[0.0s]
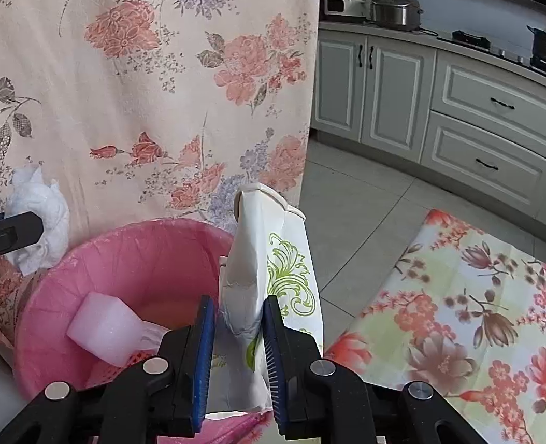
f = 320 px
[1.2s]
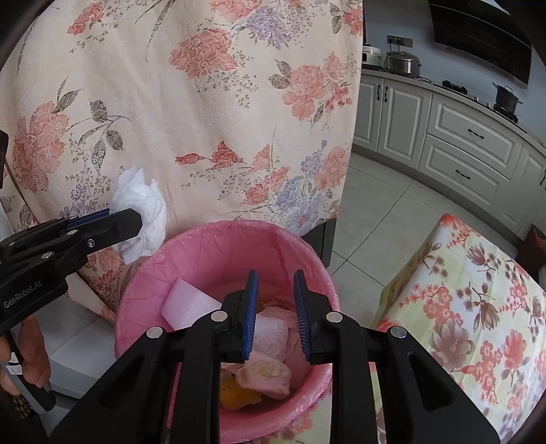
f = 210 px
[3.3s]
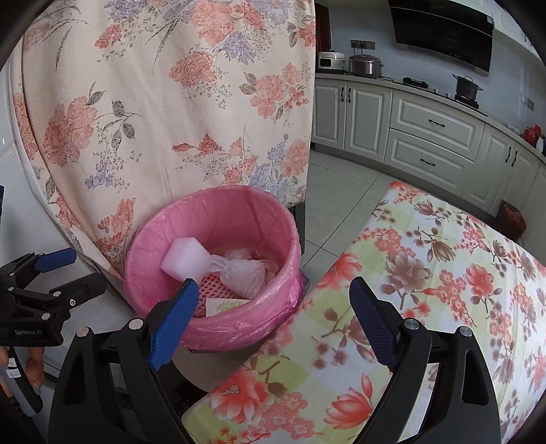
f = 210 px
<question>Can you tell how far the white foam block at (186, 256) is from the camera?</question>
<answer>~0.298 m</answer>
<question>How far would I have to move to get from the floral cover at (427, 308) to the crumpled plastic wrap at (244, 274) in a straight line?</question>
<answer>~0.279 m</answer>
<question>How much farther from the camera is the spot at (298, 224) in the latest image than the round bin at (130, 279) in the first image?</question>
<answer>0.495 m</answer>
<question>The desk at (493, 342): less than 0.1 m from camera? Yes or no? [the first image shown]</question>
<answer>no</answer>
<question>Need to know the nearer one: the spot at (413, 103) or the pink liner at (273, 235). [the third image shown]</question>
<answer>the pink liner at (273, 235)</answer>
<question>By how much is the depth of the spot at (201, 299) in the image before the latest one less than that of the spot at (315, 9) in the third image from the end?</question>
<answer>0.254 m</answer>
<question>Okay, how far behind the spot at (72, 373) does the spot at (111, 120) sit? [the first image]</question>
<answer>~0.057 m</answer>
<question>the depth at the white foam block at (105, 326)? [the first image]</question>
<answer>~0.273 m</answer>
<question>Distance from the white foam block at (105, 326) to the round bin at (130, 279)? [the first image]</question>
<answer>~0.087 m</answer>
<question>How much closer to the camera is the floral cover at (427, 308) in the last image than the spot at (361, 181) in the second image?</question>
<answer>1.215 m</answer>
